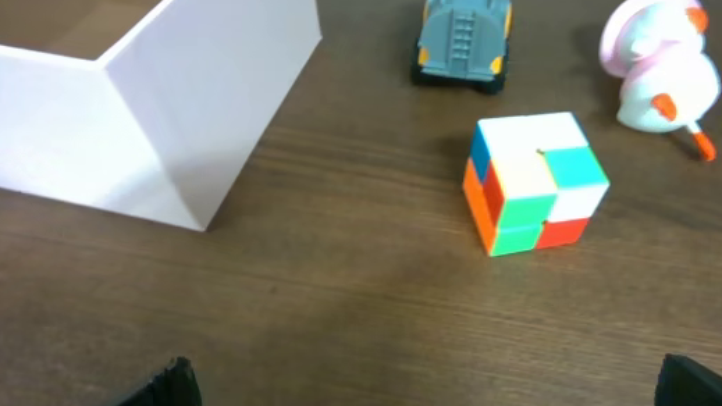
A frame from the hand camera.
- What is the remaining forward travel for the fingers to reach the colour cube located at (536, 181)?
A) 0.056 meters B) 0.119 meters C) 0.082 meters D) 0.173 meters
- B
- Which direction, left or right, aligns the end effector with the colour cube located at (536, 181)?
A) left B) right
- B
